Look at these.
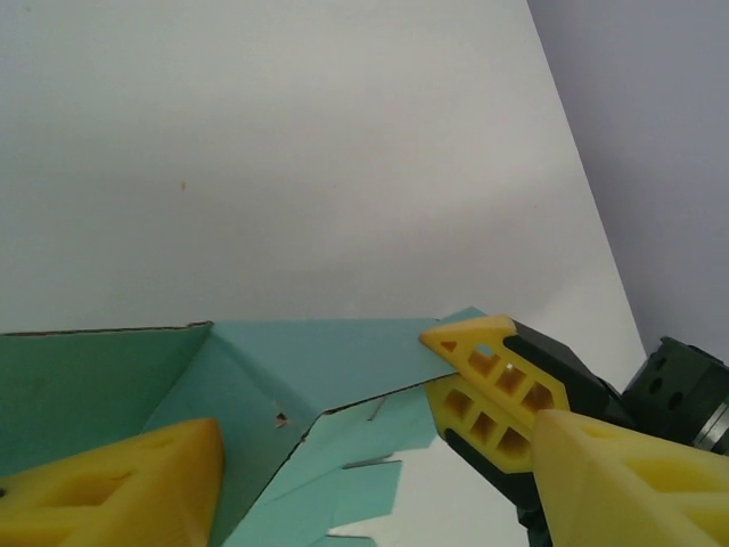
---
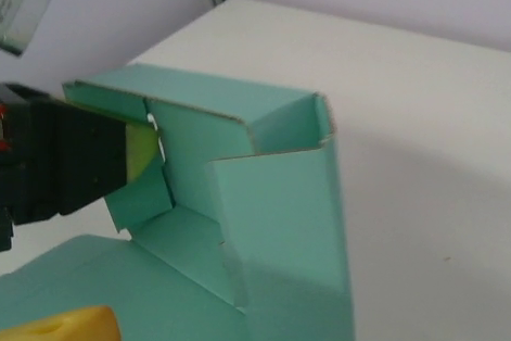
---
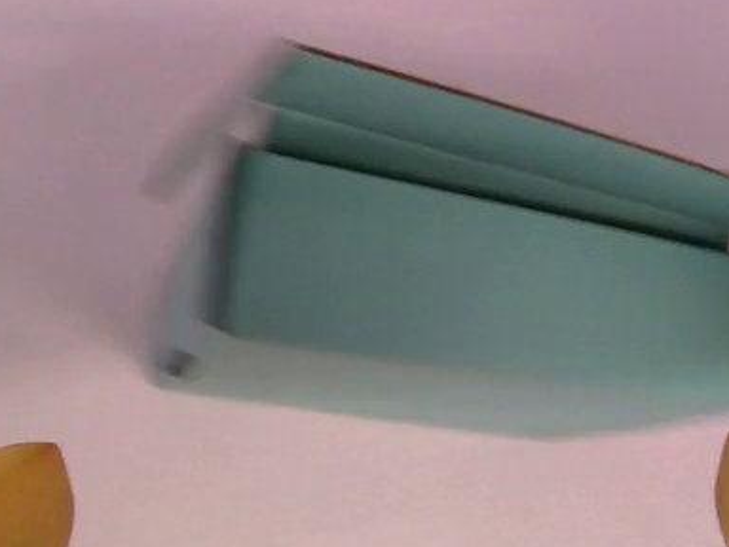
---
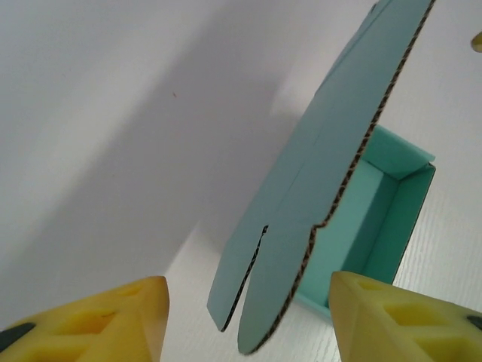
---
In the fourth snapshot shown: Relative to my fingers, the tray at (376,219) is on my right.
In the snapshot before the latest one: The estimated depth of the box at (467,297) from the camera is 0.164 m.
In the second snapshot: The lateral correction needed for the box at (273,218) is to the left.
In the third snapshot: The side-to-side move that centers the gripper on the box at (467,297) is 0.019 m right.
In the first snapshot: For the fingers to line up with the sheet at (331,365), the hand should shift 0.010 m left.
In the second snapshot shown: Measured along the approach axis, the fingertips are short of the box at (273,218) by 0.049 m.
